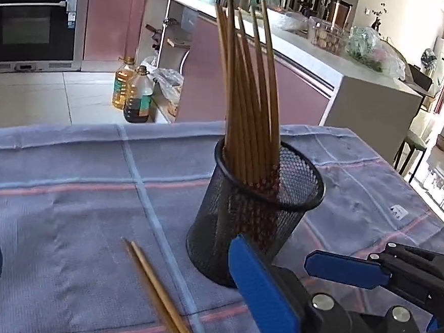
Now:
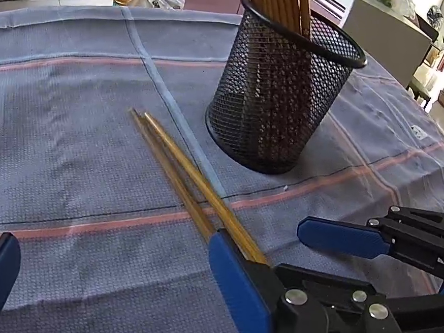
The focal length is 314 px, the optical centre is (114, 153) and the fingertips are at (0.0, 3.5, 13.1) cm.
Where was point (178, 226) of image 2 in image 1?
out of view
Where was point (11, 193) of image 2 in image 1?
[27, 311]
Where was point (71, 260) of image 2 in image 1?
out of view
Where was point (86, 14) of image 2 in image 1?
[86, 135]
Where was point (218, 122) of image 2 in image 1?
[195, 247]
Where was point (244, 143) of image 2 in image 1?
[215, 266]
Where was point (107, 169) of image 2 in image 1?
[102, 292]
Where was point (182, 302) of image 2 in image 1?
out of view
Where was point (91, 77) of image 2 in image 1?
[89, 205]
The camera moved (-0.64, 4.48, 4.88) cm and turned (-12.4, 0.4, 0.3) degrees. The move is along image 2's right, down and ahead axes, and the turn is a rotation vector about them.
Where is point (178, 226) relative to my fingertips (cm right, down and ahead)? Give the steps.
In image 1: out of view, so can't triangulate
Depth ≈ 16.3 cm
Right of the camera = (x − centre x) × depth / focal length = (178 − 114) × 16.3 / 314 = 3.3 cm
Down from the camera = (y − centre y) × depth / focal length = (226 − 153) × 16.3 / 314 = 3.8 cm
From the fingertips = (right, down, depth) − fingertips = (3.3, 3.8, 16.3) − (0.0, 3.5, 13.1) = (3.3, 0.3, 3.2) cm
Would closing now pinch that exact spot? no
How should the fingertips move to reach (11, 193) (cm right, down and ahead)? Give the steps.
In image 1: (27, 311)
Lens distortion: too large to triangulate
Depth ≈ 16.1 cm
Right of the camera ≈ -5.5 cm
Down from the camera ≈ 2.1 cm
From the fingertips = (right, down, depth) − fingertips = (-5.5, 2.1, 16.1) − (0.0, 3.5, 13.1) = (-5.5, -1.4, 3.0) cm
Would closing now pinch that exact spot? no
